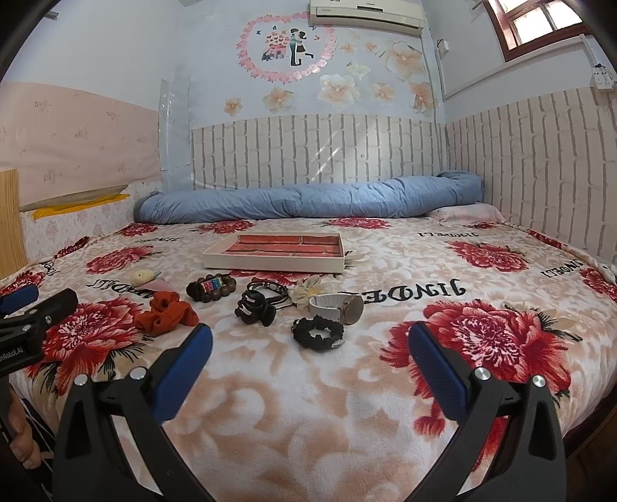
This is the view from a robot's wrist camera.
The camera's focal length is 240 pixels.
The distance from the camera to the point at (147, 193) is 128.0 cm.
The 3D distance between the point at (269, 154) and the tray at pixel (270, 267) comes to 119.1 cm.
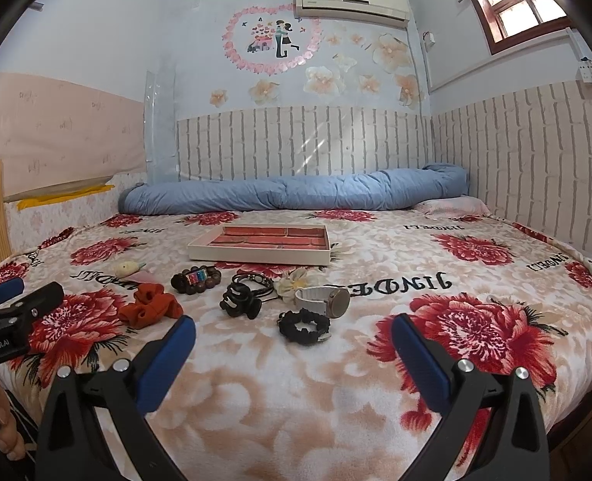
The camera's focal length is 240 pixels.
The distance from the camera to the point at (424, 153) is 145.9 cm.
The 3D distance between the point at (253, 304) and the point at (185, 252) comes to 33.9 cm.
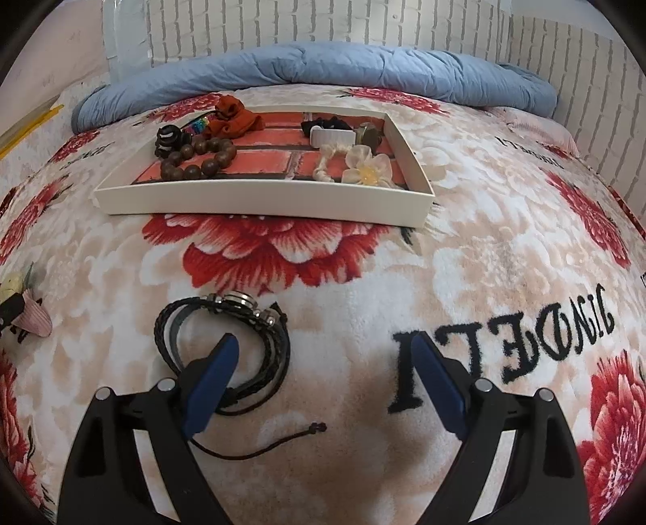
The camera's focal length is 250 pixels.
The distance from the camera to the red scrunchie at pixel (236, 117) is 28.9 cm.
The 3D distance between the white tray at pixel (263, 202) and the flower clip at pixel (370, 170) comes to 9.5 cm.
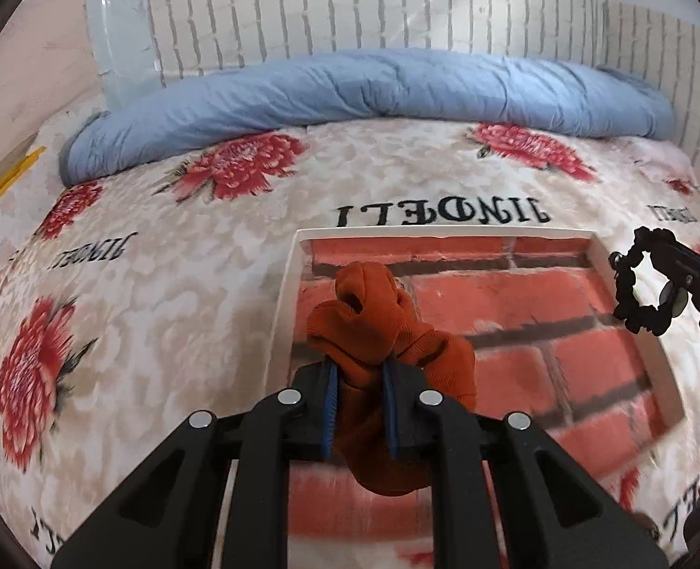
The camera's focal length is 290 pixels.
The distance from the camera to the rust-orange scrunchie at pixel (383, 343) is 8.9 cm.
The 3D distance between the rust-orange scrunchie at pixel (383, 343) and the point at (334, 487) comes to 12.2 cm.
